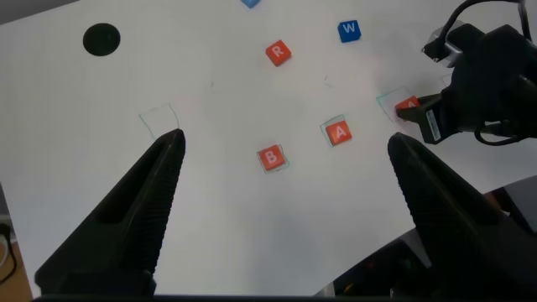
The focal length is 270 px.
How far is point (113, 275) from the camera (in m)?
0.064
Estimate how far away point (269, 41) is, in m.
0.451
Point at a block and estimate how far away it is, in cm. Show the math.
Location: (278, 53)
Edges: (270, 59), (286, 47)
Size in pixels = √((286 - 270)² + (59 - 47)²) = 20 px
Physical size ≈ 3.2 cm
Depth = focal length × physical size / size in pixels = 270 × 3.2 / 20 = 43.2 cm
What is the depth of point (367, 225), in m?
0.409
